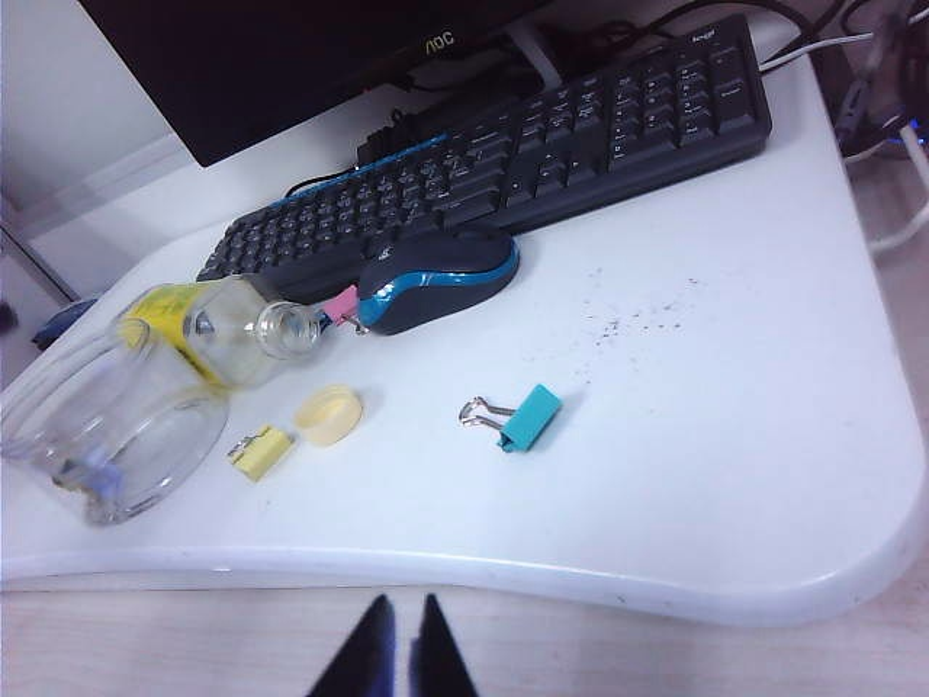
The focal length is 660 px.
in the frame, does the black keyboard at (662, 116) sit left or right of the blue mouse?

Right.

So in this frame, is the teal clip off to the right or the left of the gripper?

Right.

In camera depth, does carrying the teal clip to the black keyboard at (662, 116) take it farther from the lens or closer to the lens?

Farther.

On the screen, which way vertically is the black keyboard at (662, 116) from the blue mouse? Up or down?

Up.

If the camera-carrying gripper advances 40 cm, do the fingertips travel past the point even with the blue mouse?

Yes.

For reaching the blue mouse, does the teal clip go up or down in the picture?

Up.

